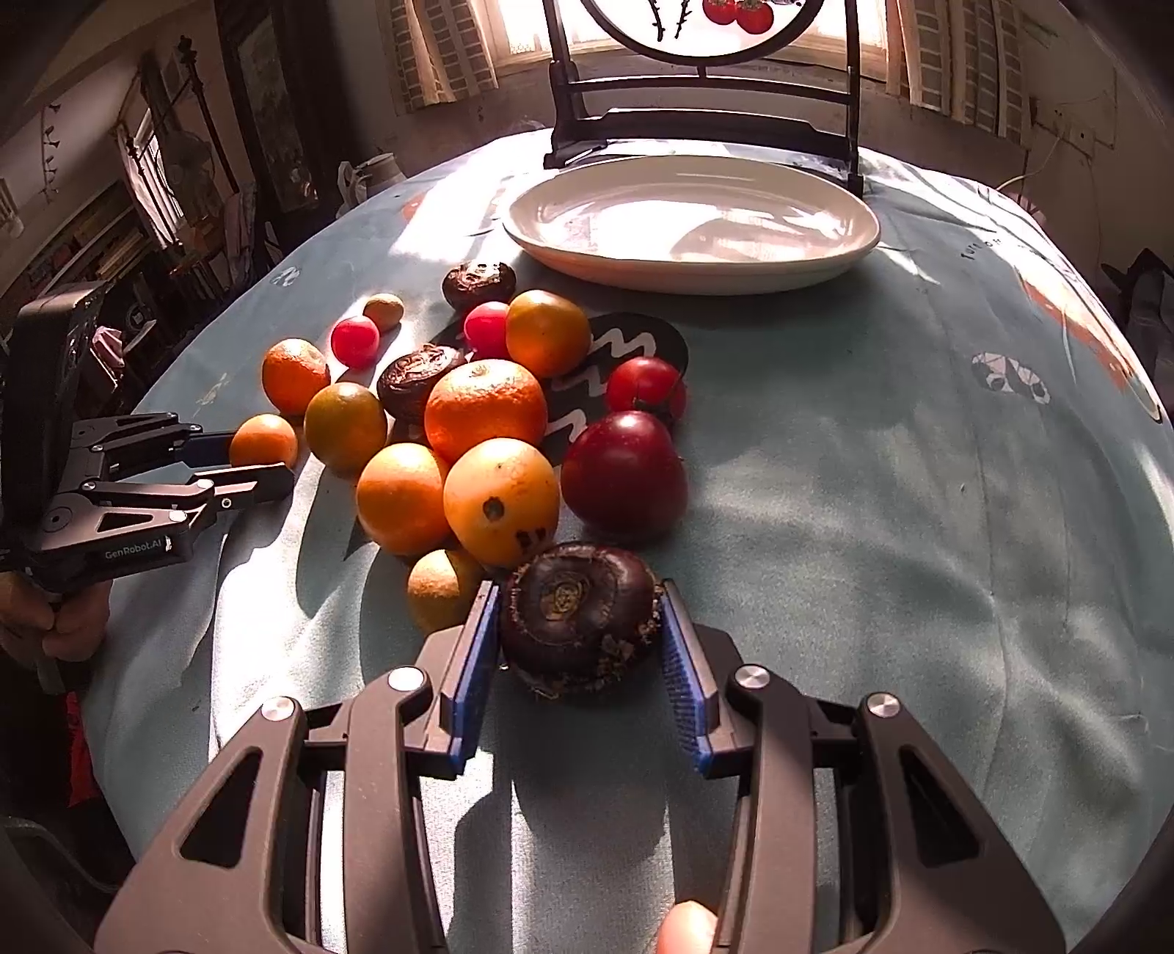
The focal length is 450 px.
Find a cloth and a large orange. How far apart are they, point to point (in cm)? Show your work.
Cloth: at (927, 452), depth ≈ 14.3 cm
Large orange: at (486, 398), depth ≈ 14.9 cm
Offset across the image ≈ 17.2 cm
Depth offset = 14.9 − 14.3 = 0.6 cm
Total distance = √(offset across the image² + depth offset²) = √(17.2² + 0.6²) = 17.2 cm
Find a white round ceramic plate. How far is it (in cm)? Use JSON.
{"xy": [646, 223], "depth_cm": 28.7}
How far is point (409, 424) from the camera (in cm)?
19.4
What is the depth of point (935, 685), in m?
0.09
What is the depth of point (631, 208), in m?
0.31
